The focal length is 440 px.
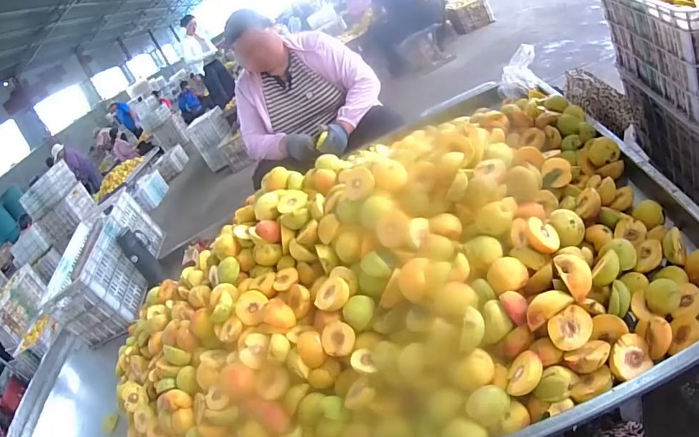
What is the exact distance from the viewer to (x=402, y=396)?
63.0cm

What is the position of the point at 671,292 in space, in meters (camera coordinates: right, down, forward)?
(0.440, 0.105, 0.486)

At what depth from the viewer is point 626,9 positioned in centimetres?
86.1

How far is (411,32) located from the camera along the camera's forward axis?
363.9 cm

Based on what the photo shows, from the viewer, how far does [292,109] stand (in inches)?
63.07

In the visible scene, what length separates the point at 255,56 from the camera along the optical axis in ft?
5.040

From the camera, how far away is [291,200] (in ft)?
3.117

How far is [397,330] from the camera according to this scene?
70.5cm

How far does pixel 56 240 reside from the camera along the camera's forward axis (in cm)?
361.2

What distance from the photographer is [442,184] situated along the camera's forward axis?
0.775m
